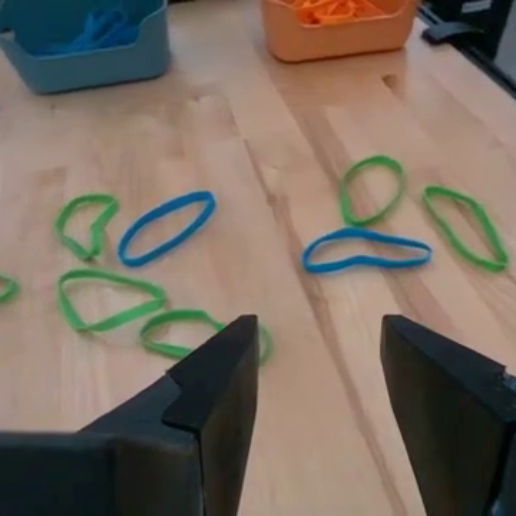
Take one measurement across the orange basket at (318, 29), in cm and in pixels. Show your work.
True span ≈ 13.6 cm
Opposite edges: (265, 30), (410, 30)
Apparent span = 410 − 265 = 145 px
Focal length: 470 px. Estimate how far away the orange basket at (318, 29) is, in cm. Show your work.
Depth = focal length × true span ÷ apparent span = 470 × 13.6 ÷ 145 = 44.1 cm
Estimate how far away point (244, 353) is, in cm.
8.4
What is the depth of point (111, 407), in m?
0.23
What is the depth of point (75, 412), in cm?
23.1
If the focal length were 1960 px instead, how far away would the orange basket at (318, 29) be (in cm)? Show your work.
Depth = focal length × true span ÷ apparent span = 1960 × 13.6 ÷ 145 = 183.8 cm
